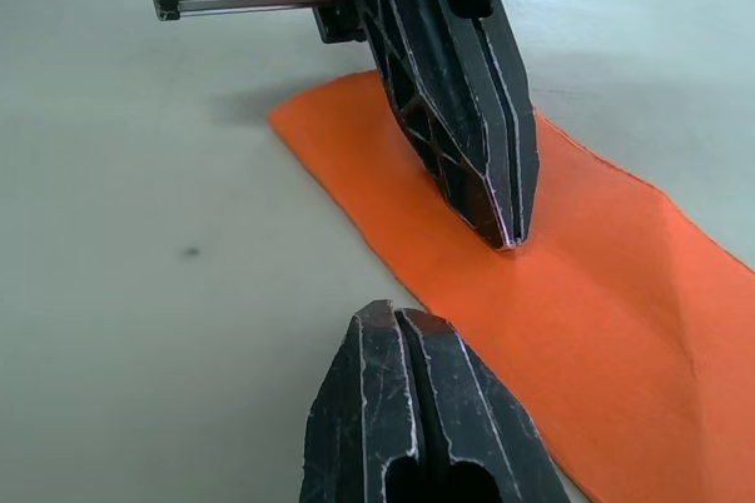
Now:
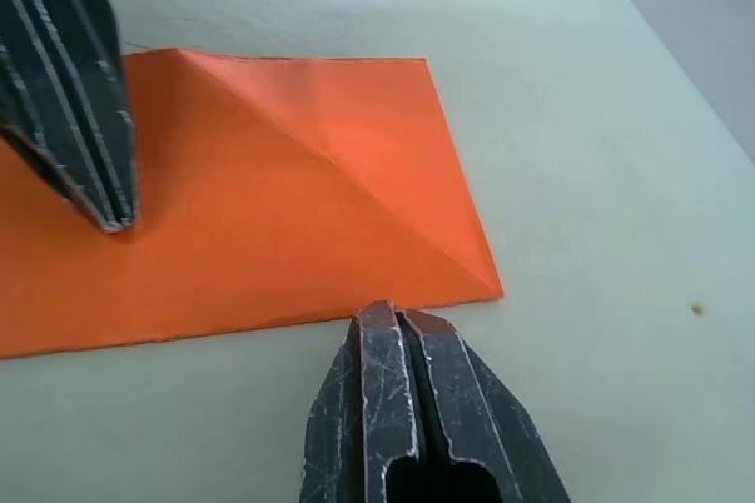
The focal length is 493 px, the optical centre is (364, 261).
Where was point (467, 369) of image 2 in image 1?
on the gripper
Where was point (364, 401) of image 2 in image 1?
on the gripper
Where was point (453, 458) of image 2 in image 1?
on the gripper
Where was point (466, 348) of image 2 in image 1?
on the gripper
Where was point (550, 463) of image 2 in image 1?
on the gripper
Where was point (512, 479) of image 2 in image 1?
on the gripper
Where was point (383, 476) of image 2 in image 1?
on the gripper
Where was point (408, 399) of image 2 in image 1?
on the gripper
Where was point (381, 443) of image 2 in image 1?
on the gripper
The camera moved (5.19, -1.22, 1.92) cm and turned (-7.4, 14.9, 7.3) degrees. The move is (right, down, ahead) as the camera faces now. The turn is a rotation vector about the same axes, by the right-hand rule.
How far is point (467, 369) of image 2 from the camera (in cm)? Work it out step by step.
In image 1: it moves with the camera, so can't triangulate
Depth by eye ~ 7.0 cm
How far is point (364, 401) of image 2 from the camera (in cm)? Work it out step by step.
In image 1: it moves with the camera, so can't triangulate
Depth by eye ~ 6.5 cm
